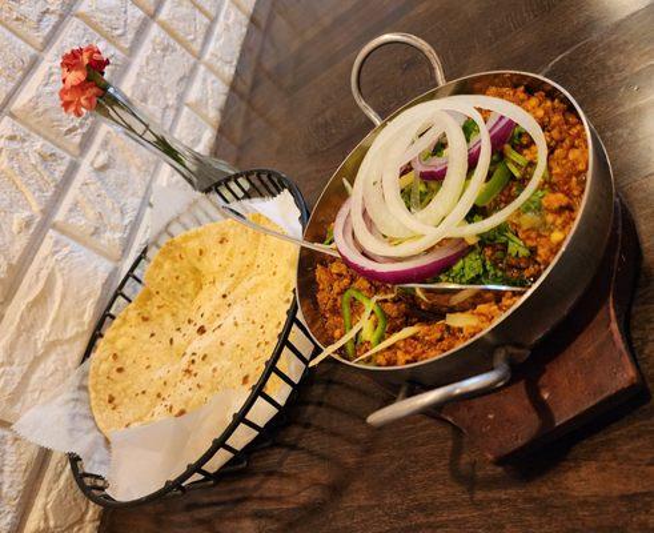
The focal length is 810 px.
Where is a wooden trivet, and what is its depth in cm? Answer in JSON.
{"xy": [565, 364], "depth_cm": 34.1}
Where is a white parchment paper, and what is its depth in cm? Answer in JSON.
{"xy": [175, 435], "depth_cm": 44.6}
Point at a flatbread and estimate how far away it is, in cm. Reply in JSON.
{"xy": [195, 324], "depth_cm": 53.7}
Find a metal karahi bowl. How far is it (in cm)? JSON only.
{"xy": [534, 303], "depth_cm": 32.4}
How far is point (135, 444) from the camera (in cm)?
44.8
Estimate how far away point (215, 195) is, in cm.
58.2
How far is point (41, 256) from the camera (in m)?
0.570
